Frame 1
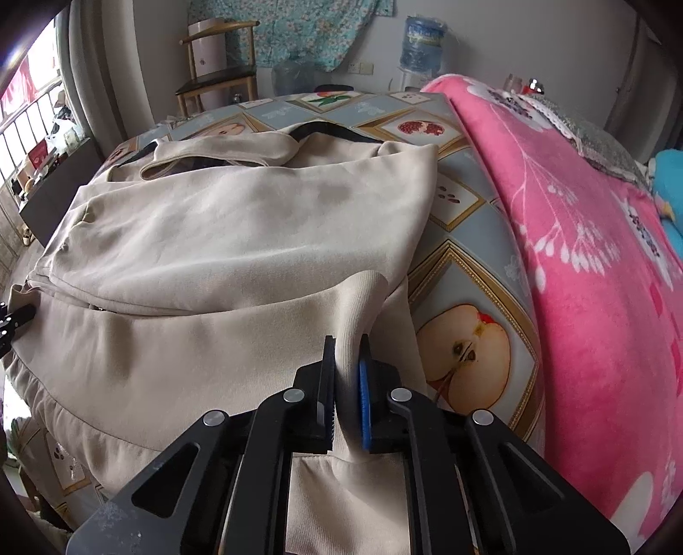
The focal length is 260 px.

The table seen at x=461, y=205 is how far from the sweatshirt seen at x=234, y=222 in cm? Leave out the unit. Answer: 18.7
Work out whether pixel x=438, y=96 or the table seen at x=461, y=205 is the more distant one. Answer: pixel x=438, y=96
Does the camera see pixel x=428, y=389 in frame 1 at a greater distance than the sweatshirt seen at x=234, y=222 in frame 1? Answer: No.
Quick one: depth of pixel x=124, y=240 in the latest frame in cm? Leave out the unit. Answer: 18.1
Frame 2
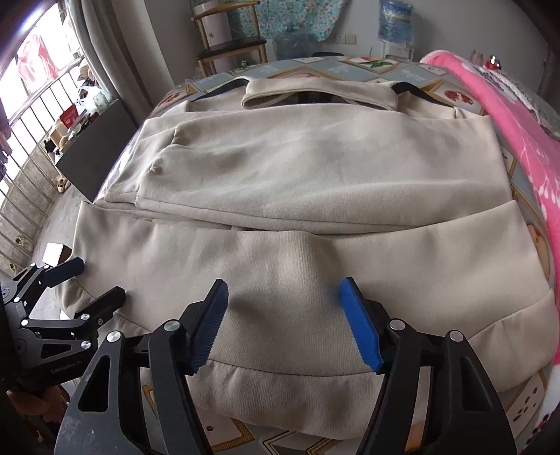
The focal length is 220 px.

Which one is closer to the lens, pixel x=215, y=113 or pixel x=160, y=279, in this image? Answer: pixel x=160, y=279
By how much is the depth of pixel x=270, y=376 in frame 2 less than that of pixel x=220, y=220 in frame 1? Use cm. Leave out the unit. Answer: 9.0
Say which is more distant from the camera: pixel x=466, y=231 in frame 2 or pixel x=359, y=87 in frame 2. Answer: pixel x=359, y=87 in frame 2
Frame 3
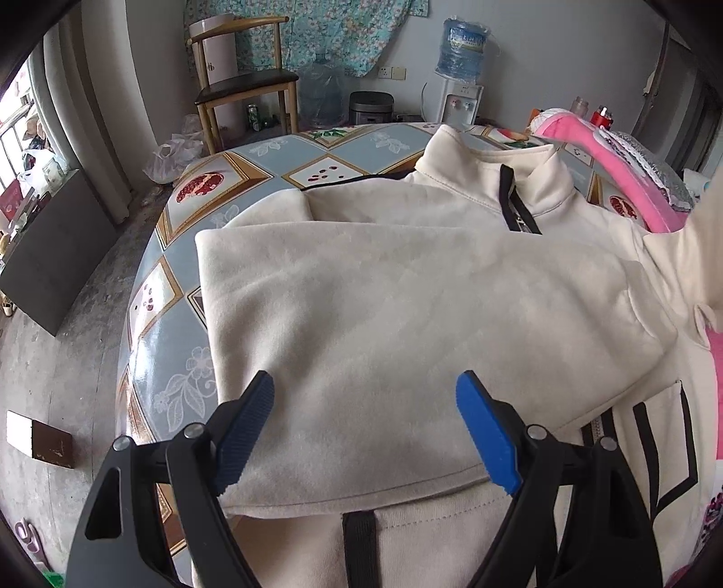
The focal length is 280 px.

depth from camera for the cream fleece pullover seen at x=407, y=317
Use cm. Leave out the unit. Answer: 14.9
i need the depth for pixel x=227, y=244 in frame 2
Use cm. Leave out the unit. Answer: 13.8
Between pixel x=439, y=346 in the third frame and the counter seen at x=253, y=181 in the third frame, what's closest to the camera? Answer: pixel x=439, y=346 in the third frame
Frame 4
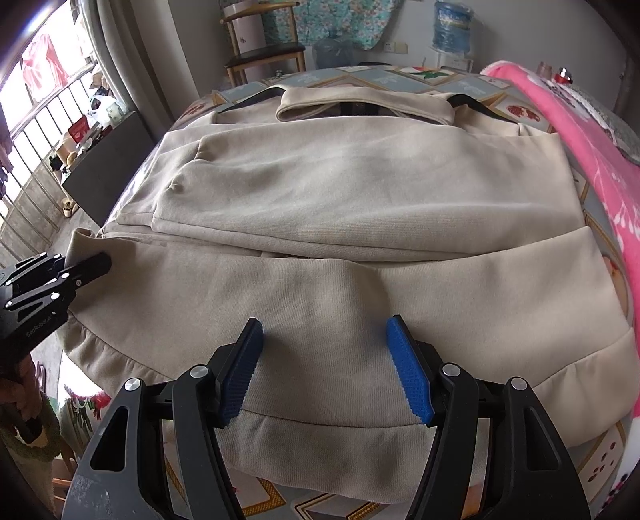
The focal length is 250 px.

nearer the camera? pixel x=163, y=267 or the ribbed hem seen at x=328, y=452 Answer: ribbed hem seen at x=328, y=452
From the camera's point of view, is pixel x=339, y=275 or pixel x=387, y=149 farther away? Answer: pixel x=387, y=149
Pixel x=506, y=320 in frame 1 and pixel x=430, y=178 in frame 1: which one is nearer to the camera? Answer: pixel x=506, y=320 in frame 1
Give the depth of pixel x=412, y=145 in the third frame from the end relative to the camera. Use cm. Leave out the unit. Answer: 16.3
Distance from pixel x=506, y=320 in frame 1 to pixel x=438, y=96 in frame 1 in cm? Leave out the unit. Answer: 44.8
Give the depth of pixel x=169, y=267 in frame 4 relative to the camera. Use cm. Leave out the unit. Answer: 14.5
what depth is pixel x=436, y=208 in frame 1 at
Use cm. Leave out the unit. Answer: 20.5
